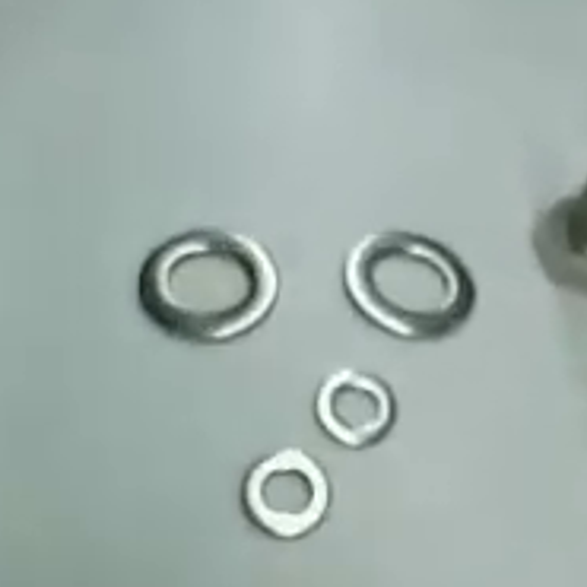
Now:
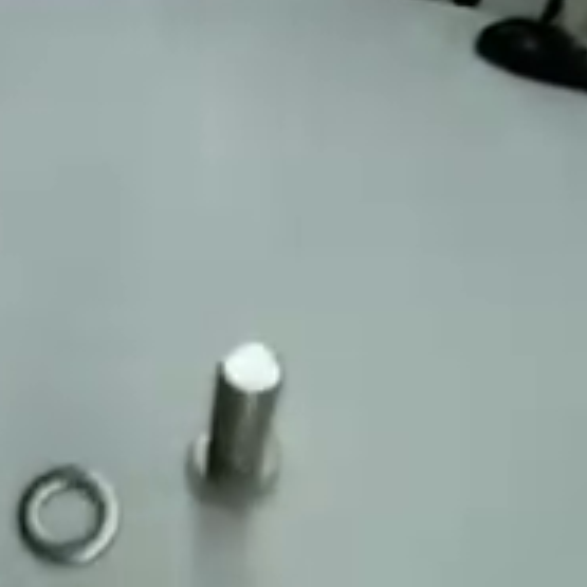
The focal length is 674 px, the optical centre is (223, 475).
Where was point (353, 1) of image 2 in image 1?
out of view
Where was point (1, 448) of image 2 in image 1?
[297, 215]
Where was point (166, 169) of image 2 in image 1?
out of view
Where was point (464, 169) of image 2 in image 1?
out of view
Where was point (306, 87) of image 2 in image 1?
out of view
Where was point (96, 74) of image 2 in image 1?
out of view
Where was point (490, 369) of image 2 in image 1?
out of view
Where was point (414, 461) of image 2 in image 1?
out of view
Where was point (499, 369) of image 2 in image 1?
out of view
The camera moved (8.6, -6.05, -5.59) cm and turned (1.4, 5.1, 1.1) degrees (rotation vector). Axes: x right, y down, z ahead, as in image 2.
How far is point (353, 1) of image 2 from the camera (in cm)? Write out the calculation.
Same point in image 1: out of view, so can't triangulate
Depth ≈ 42.1 cm
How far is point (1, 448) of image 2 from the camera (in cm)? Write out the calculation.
Same point in image 1: (297, 215)
Lens distortion: too large to triangulate
Depth ≈ 24.1 cm
